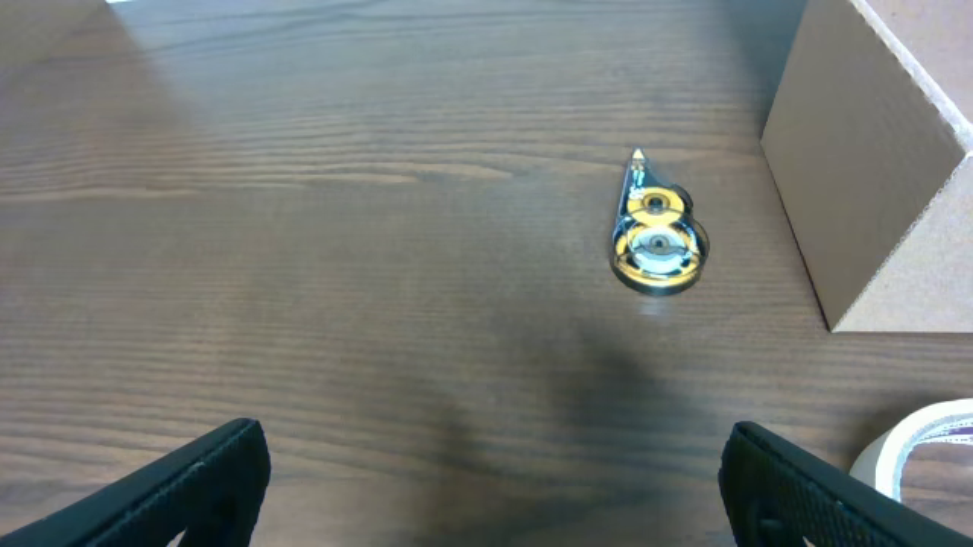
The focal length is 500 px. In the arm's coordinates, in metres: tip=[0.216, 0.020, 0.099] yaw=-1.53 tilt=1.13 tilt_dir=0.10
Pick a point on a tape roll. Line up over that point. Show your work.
Tape roll: pixel (937, 424)
Spot straight below the gripper: below the image
Error right in the image ≈ 0.144 m
Error up in the image ≈ 0.032 m
Image right, in the arm's axes = (cos(yaw), sin(yaw)) = (cos(-1.53), sin(-1.53)) = (0.041, -0.999)
Image up, in the arm's axes = (-sin(yaw), cos(yaw)) = (0.999, 0.041)
Move = error right × image right + error up × image up = 0.144 × (0.041, -0.999) + 0.032 × (0.999, 0.041) = (0.038, -0.143) m
Target = tip + move = (0.216, 0.020) + (0.038, -0.143) = (0.254, -0.123) m
Length of the move = √(0.038² + (-0.143)²) = 0.148 m
Lined up before moving (within 0.02 m)? 0.148 ≥ 0.02, so no
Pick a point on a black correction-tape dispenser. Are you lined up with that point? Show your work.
Black correction-tape dispenser: pixel (660, 242)
Spot straight below the gripper: below the image
Error right in the image ≈ 0.073 m
Error up in the image ≈ 0.132 m
Image right, in the arm's axes = (cos(yaw), sin(yaw)) = (cos(-1.53), sin(-1.53)) = (0.041, -0.999)
Image up, in the arm's axes = (-sin(yaw), cos(yaw)) = (0.999, 0.041)
Move = error right × image right + error up × image up = 0.073 × (0.041, -0.999) + 0.132 × (0.999, 0.041) = (0.135, -0.068) m
Target = tip + move = (0.216, 0.020) + (0.135, -0.068) = (0.351, -0.048) m
Length of the move = √(0.135² + (-0.068)²) = 0.151 m
Lined up (within 0.02 m)? 0.151 ≥ 0.02, so no
